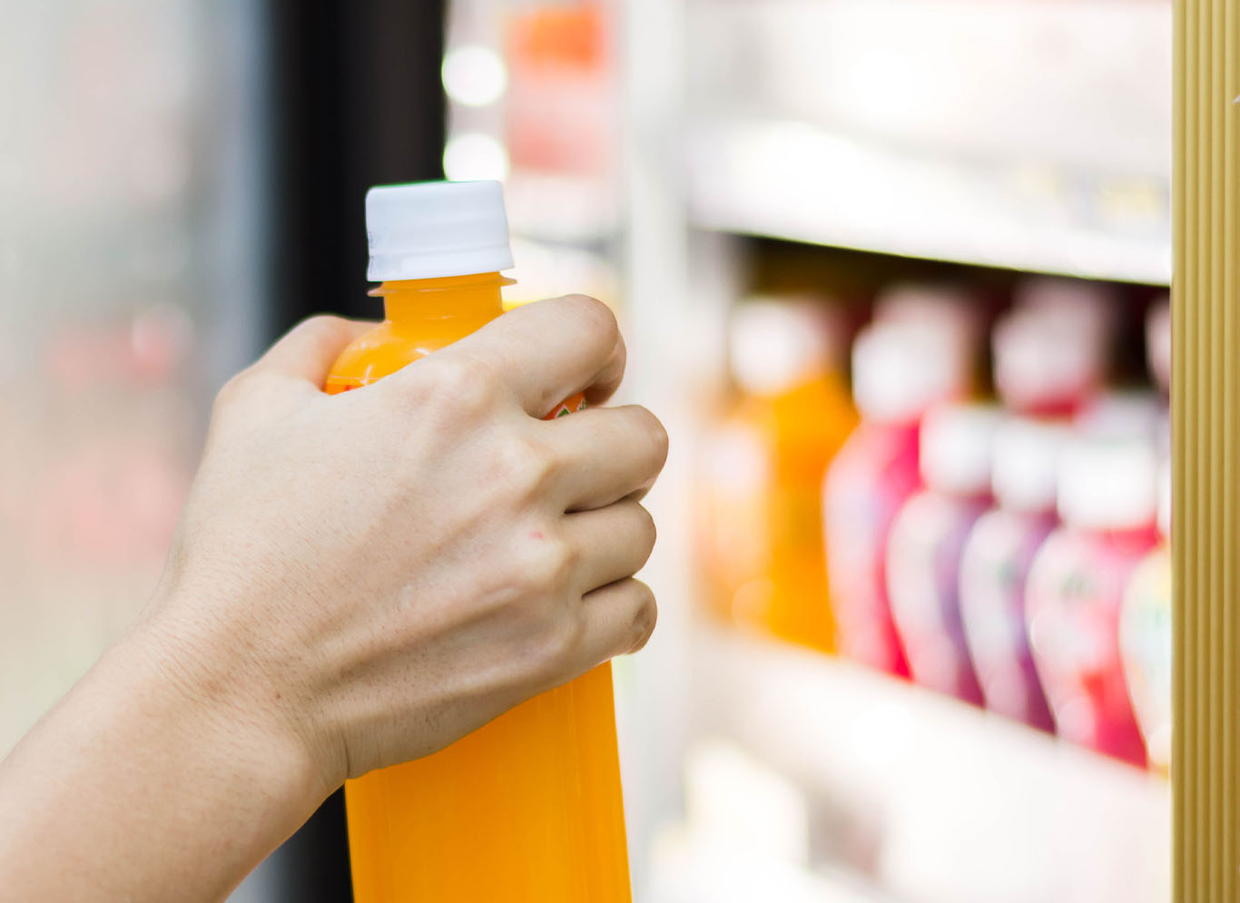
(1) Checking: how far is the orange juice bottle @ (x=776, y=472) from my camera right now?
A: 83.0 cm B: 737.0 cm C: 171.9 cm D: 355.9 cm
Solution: A: 83.0 cm
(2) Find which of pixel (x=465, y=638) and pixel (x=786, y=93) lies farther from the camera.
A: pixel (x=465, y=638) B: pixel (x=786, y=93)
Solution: B: pixel (x=786, y=93)
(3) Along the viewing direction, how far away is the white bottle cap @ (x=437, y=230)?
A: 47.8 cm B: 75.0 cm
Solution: A: 47.8 cm
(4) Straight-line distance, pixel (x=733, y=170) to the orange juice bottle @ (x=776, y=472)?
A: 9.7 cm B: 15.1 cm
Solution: B: 15.1 cm
